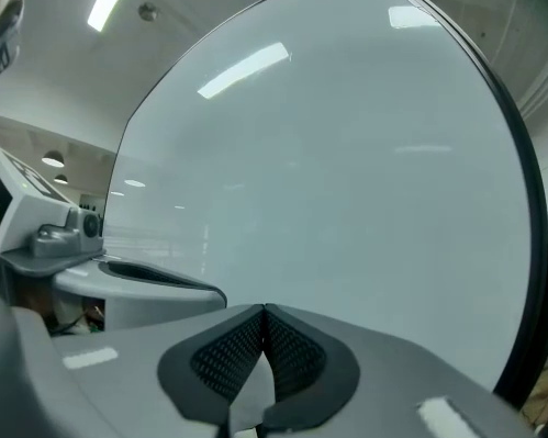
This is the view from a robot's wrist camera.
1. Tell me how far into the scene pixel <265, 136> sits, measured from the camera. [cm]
14.8
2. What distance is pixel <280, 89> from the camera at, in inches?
5.8
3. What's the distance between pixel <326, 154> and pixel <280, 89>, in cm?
9.4
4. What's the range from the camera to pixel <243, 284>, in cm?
14.4
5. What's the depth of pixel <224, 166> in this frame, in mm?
173
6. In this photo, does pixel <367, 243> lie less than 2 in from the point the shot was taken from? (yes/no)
No.
